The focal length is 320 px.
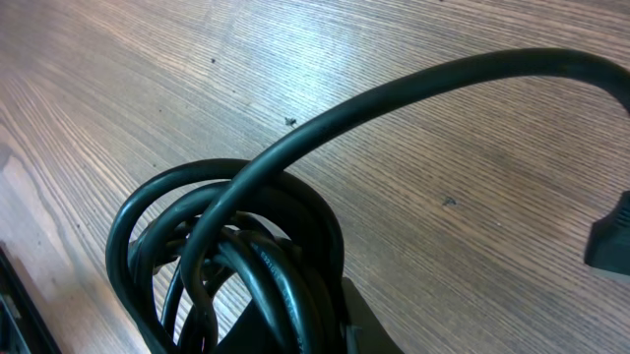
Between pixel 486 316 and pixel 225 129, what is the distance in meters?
0.245

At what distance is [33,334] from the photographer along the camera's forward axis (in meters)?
0.377

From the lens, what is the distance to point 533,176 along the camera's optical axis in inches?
7.19

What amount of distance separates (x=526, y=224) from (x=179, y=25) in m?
0.363

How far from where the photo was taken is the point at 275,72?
0.275m

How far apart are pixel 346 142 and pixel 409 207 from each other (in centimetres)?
6.6

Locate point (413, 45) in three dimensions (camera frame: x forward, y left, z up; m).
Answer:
(0.223, -0.072, 0.092)

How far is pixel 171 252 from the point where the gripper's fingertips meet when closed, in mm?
43

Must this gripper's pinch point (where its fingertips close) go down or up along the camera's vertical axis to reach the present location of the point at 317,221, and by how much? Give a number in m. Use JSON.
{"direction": "up", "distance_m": 0.022}

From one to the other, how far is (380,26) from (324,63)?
5.0cm

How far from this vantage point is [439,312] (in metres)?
0.197

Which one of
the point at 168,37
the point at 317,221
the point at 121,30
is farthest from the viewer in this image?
the point at 121,30

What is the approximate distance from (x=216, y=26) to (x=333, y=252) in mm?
300

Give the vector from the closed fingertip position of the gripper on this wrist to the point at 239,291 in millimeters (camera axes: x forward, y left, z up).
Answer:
(171, 60, -61)

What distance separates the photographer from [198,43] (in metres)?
0.323

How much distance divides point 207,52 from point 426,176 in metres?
0.242

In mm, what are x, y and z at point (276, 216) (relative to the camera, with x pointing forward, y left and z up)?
(85, 10, -11)

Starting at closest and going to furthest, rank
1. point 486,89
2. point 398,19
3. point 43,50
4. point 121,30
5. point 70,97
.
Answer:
point 486,89 < point 398,19 < point 121,30 < point 70,97 < point 43,50

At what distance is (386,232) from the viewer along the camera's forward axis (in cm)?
21.7

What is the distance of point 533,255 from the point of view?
178 millimetres

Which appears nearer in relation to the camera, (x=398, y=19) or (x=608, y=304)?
(x=608, y=304)

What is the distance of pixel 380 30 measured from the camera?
0.235 m

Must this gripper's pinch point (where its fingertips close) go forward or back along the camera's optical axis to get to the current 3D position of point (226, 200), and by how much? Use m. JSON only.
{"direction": "back", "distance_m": 0.020}

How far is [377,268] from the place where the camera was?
21.7cm

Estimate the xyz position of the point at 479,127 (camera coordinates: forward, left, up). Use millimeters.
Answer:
(198, -105, 31)

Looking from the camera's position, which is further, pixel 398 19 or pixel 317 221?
pixel 398 19

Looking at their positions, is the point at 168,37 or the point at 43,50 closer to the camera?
the point at 168,37
